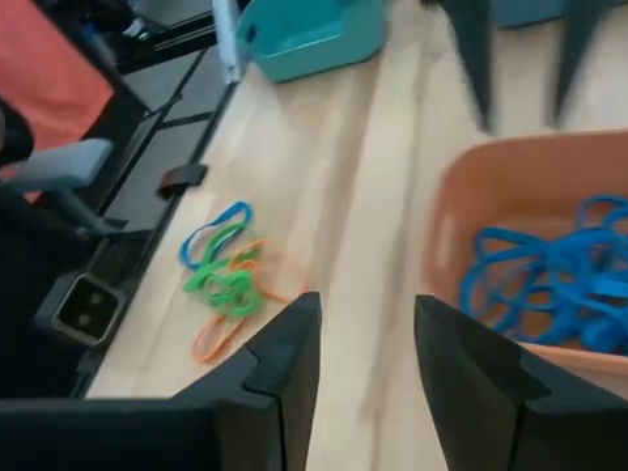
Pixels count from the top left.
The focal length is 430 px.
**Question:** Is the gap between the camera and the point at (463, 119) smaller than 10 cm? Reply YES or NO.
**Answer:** NO

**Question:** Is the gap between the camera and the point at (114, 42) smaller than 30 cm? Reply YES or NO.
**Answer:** NO

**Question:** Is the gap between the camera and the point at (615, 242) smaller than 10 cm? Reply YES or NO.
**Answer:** NO

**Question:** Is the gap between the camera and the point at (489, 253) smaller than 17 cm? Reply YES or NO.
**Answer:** NO

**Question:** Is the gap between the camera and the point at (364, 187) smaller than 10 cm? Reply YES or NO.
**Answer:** NO

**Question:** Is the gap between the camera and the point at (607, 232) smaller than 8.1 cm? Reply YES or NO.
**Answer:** NO

